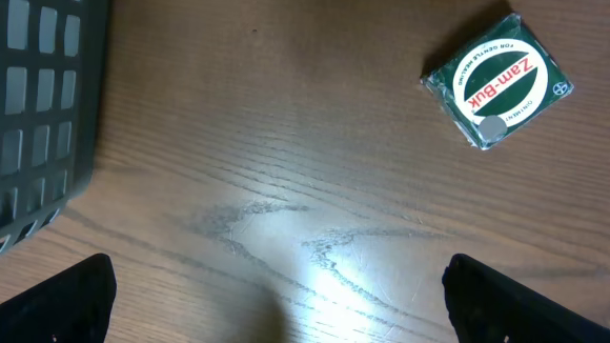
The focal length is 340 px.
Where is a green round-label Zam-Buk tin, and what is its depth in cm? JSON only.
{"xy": [501, 81], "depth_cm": 21.4}
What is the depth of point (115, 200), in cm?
30.5
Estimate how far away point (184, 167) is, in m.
0.288
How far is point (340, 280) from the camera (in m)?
0.281
